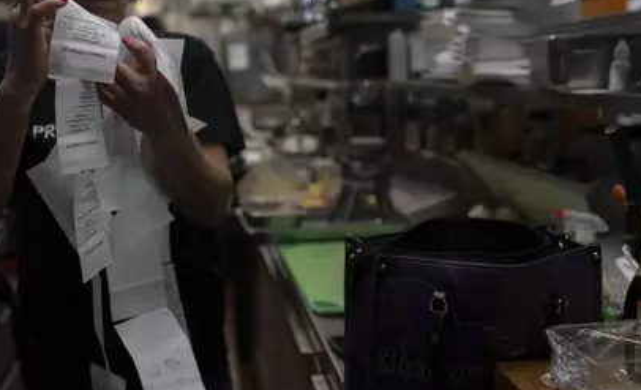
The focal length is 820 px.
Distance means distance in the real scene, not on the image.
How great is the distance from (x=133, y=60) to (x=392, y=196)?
1829mm

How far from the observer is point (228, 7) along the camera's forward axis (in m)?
8.38

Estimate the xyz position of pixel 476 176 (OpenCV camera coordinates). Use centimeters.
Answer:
(47, -6, 247)

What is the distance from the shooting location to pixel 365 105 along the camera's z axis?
3300 mm

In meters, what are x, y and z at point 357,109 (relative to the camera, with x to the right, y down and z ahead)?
(0.15, -0.35, 3.32)

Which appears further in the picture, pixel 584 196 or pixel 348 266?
pixel 584 196

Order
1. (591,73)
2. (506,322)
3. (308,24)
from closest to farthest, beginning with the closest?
(506,322) → (591,73) → (308,24)

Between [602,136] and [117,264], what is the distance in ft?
4.73

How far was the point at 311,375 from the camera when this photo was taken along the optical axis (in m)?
1.72

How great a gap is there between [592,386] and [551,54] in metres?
1.04

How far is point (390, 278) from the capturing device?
113cm

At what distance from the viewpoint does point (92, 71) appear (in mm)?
1166

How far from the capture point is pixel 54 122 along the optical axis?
1.37 m

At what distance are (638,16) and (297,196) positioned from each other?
6.01 feet

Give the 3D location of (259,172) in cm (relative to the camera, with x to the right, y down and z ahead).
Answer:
(-27, -10, 365)

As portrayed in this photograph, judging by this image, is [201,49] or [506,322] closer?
[506,322]

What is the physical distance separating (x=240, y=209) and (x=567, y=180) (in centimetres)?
147

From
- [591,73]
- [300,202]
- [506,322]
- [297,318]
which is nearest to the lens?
[506,322]

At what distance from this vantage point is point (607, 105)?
1.58 metres

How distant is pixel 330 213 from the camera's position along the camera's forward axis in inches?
109

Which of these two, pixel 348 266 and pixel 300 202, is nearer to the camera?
pixel 348 266

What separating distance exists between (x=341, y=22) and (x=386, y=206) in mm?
938

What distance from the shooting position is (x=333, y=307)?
1857mm
